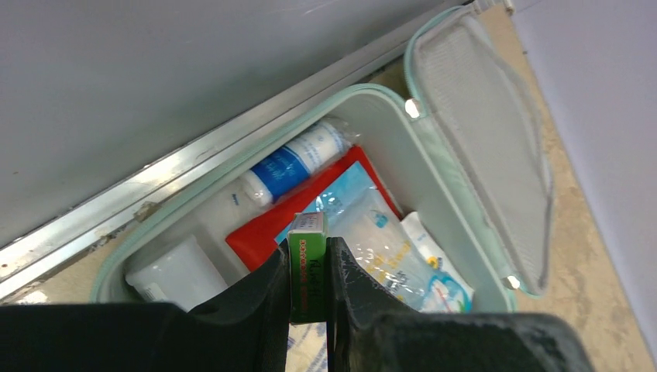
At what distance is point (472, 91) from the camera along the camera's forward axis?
0.963 feet

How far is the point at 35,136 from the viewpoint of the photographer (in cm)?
12.5

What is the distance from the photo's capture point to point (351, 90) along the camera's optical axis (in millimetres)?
217

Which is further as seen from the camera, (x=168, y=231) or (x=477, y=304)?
(x=477, y=304)

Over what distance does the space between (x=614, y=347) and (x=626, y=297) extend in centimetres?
8.1

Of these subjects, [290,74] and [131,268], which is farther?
[290,74]

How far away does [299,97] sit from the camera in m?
0.305

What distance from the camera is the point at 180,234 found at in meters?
0.235

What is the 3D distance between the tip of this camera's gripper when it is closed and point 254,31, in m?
0.107

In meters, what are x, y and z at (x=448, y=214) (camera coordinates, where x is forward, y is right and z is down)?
(0.270, 0.093, 0.020)

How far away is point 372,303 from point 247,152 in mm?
129

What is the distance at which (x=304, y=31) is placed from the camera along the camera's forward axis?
7.88 inches

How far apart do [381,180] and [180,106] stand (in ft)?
0.596

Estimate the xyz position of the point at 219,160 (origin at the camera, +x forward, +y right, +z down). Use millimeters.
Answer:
(279, -95, -24)

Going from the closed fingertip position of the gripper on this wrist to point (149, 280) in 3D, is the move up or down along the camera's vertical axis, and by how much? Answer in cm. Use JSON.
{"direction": "down", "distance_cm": 2.8}

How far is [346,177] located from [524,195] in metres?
0.181

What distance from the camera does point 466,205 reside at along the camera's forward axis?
0.852ft

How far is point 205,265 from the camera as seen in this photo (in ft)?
0.700

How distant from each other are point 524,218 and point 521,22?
11.41 inches

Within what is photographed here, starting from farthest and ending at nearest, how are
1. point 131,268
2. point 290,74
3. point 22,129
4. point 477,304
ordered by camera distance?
point 477,304 > point 290,74 > point 131,268 > point 22,129

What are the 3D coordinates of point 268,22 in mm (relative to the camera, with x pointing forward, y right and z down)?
(162, -32, -82)

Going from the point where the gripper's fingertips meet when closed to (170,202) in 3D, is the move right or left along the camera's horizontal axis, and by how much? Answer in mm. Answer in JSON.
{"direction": "left", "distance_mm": 76}

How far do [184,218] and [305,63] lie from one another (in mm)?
149

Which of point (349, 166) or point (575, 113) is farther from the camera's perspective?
point (575, 113)

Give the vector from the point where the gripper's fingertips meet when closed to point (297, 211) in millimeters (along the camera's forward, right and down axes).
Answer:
(112, -21, -7)

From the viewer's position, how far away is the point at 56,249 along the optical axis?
0.723ft

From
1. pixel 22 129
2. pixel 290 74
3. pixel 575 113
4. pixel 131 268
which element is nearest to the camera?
pixel 22 129
